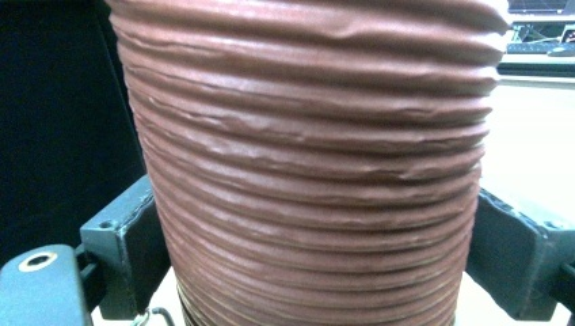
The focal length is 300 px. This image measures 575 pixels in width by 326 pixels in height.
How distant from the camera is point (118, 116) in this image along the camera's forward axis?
3.651ft

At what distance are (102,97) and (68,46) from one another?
0.184 m

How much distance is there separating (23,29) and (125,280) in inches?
42.65

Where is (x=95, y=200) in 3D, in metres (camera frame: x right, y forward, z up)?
(-0.693, 1.062, -0.137)

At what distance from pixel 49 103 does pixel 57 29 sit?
225 millimetres

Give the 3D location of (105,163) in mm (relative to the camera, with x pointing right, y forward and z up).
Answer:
(-671, 1083, -4)

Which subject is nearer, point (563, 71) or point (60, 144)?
point (563, 71)

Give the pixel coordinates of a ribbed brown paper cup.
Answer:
(319, 150)

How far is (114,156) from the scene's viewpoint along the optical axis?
3.659 feet

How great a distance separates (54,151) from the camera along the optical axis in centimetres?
91.9

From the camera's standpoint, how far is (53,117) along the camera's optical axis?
0.904m

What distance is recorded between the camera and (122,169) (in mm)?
1154

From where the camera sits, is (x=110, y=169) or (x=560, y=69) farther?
(x=110, y=169)

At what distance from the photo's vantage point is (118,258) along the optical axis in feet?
0.210

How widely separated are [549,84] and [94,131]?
1664 mm

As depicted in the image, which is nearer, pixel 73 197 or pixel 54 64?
pixel 54 64

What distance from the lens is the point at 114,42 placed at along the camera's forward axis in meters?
1.059

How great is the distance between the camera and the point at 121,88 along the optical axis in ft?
3.619
